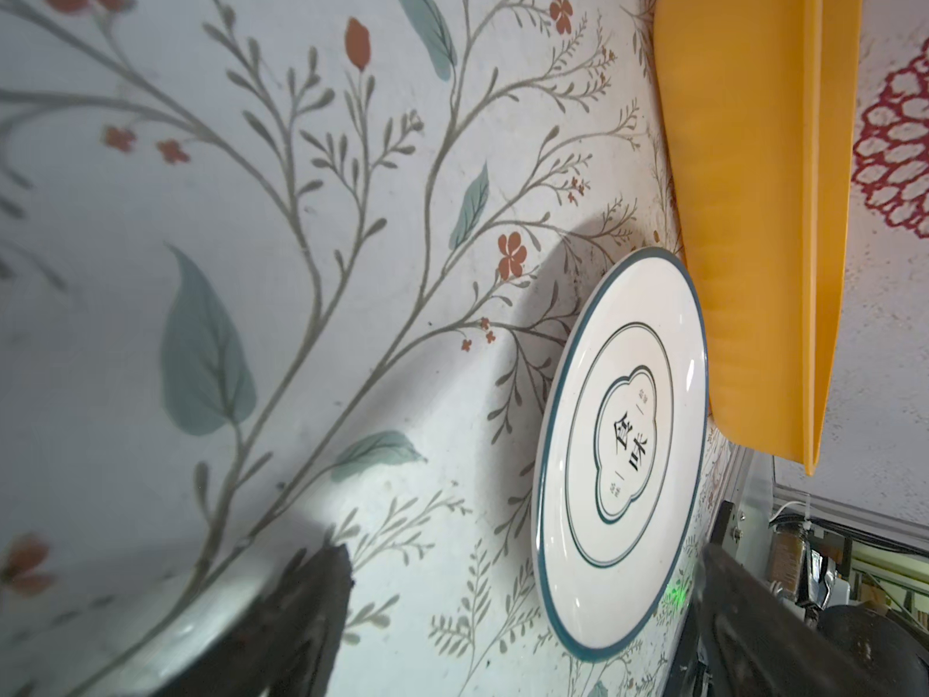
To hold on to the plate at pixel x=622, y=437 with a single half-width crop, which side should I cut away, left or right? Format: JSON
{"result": "left"}
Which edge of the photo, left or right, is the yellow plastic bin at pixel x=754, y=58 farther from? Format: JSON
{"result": "left"}
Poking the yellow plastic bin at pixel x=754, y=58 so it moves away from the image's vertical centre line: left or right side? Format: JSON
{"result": "left"}
